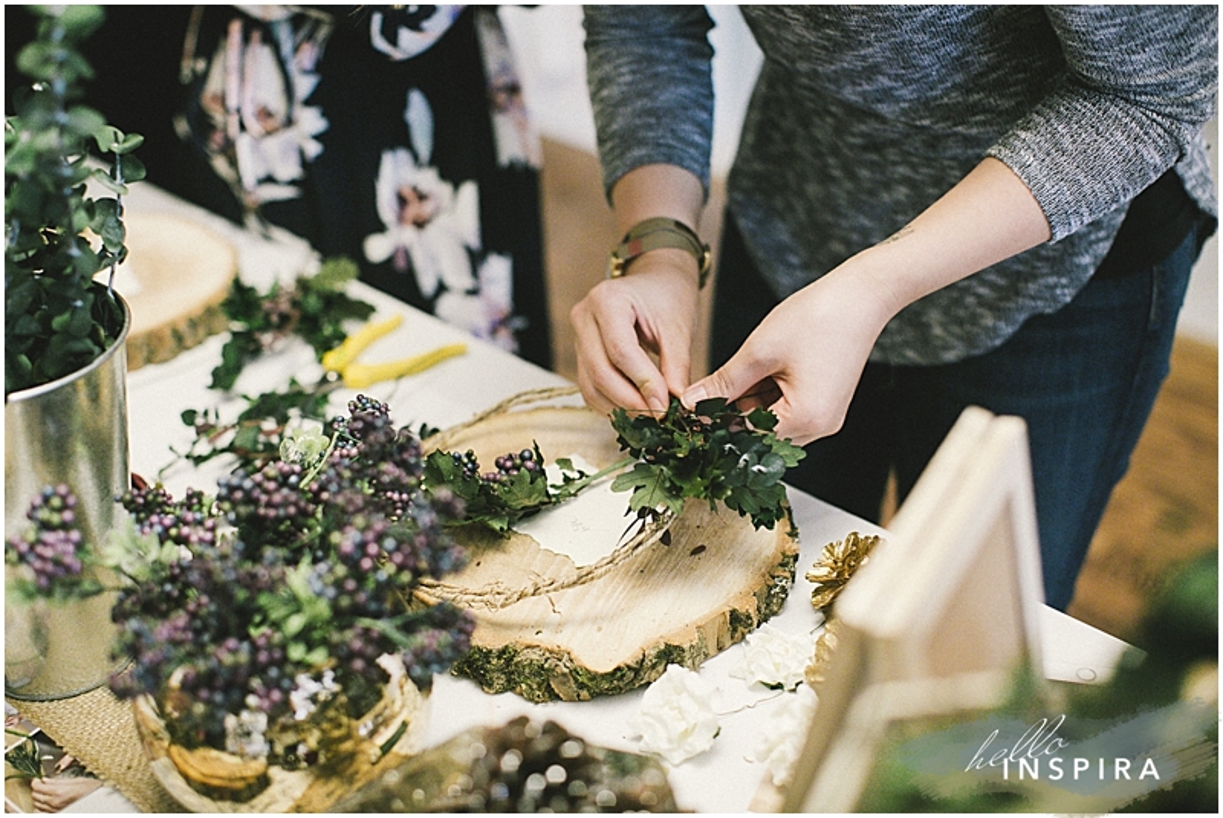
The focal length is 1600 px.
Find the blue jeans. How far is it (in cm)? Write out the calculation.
Location: (1023, 379)
Edges: (716, 366), (1156, 393)
Apparent size = sqrt((1156 - 716)^2 + (393 - 366)^2) = 441 px
Actual size: about 33.4 cm
Distance = focal length * actual size / apparent size = 1600 * 33.4 / 441 = 121.2 cm
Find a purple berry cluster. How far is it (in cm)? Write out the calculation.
Location: (275, 580)
Edges: (42, 584), (454, 543)
Apparent size = sqrt((454 - 42)^2 + (584 - 543)^2) = 414 px
Actual size: about 20.4 cm
Distance = focal length * actual size / apparent size = 1600 * 20.4 / 414 = 78.8 cm
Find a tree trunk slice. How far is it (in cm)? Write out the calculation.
Location: (618, 600)
Edges: (471, 557), (777, 609)
Apparent size = sqrt((777 - 471)^2 + (609 - 557)^2) = 310 px
Actual size: about 18.9 cm
Distance = focal length * actual size / apparent size = 1600 * 18.9 / 310 = 97.5 cm
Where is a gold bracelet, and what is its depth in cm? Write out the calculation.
Location: (659, 240)
Edges: (612, 248), (708, 245)
Apparent size = sqrt((708 - 612)^2 + (248 - 245)^2) = 96 px
Actual size: about 7.0 cm
Distance = focal length * actual size / apparent size = 1600 * 7.0 / 96 = 116.7 cm
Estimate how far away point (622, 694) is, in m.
0.95
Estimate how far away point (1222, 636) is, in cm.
67.3
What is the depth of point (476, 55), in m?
1.52
